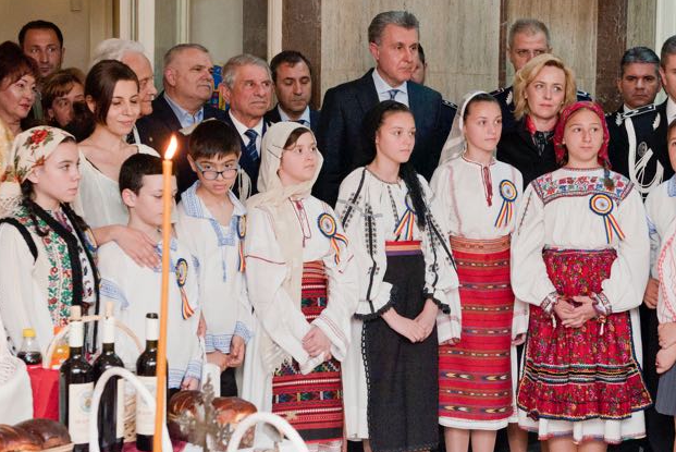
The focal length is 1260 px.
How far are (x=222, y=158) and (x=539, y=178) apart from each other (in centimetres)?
128

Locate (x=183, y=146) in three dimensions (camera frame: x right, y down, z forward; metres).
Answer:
(-0.58, -0.30, 4.73)

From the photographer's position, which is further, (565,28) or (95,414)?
(565,28)

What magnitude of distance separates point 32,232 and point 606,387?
2226 millimetres

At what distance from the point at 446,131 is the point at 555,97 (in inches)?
24.7

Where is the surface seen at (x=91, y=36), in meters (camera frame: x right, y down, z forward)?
(-1.38, -1.07, 7.10)

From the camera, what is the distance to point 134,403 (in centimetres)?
303

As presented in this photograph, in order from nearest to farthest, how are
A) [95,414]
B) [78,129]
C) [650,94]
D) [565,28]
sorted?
[95,414] → [78,129] → [650,94] → [565,28]

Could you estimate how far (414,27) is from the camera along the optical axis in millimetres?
5418

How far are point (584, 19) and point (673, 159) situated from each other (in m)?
2.99

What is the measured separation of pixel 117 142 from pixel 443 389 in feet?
5.24

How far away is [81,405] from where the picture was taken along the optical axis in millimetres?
2888

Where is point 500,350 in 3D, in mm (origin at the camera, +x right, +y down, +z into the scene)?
(632, 483, 4876)

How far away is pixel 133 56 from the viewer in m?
5.01

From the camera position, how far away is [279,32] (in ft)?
22.1

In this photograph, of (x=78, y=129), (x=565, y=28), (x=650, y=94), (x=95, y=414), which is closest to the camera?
(x=95, y=414)

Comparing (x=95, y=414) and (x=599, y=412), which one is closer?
(x=95, y=414)

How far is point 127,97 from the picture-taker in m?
4.32

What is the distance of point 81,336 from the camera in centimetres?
284

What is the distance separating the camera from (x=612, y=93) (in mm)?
7642

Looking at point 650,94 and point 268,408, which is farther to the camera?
point 650,94

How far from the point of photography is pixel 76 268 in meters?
3.73

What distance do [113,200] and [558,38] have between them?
400 cm
